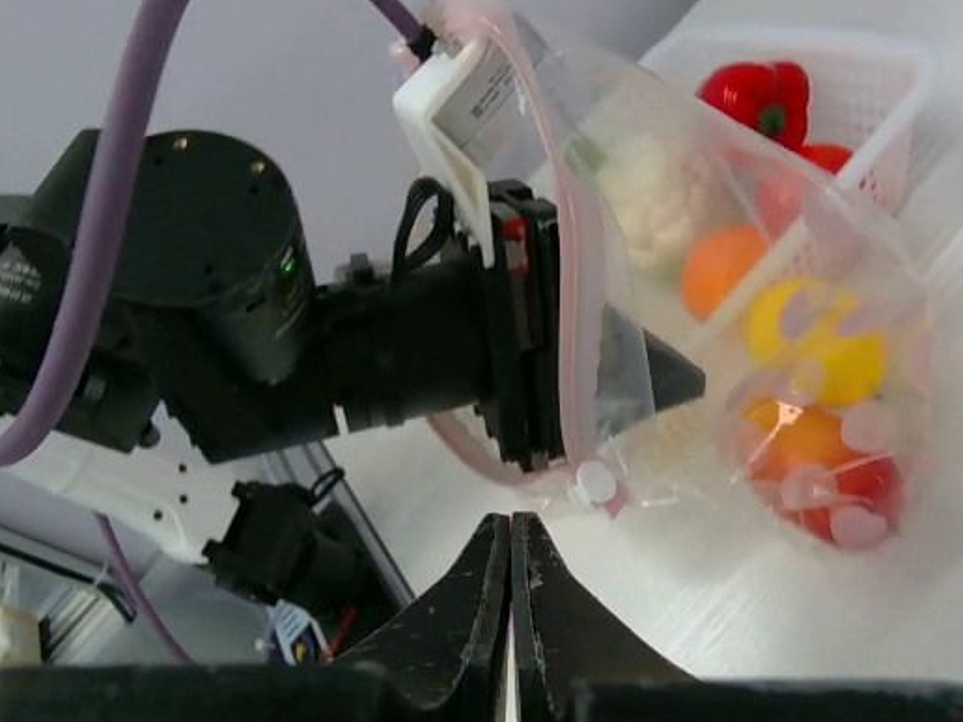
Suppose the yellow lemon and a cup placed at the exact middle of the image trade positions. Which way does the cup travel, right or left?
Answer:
right
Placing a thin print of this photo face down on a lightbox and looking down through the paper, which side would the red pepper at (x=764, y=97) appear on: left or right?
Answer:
left
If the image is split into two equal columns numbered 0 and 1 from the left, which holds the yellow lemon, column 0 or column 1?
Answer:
column 1
